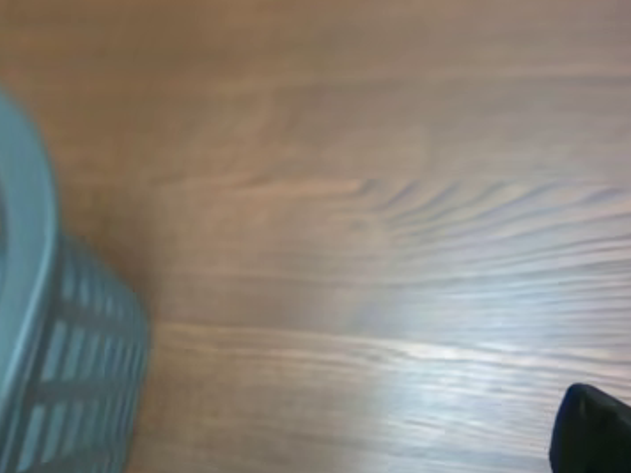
What's the as-the-crow-flies distance from the spot at [454, 302] to the spot at [545, 23]?
A) 52.1 cm B) 245.9 cm C) 24.0 cm D) 113.2 cm

C) 24.0 cm

Please verify whether the lens is less than 90 cm from the spot at [628, 52].
A) Yes B) No

A) Yes

What is the depth value of the spot at [454, 302]?
A) 93.5 cm B) 44.1 cm C) 198.0 cm D) 20.8 cm

B) 44.1 cm

Depth estimate for the spot at [29, 156], please.
A) 32.9 cm B) 18.0 cm

B) 18.0 cm

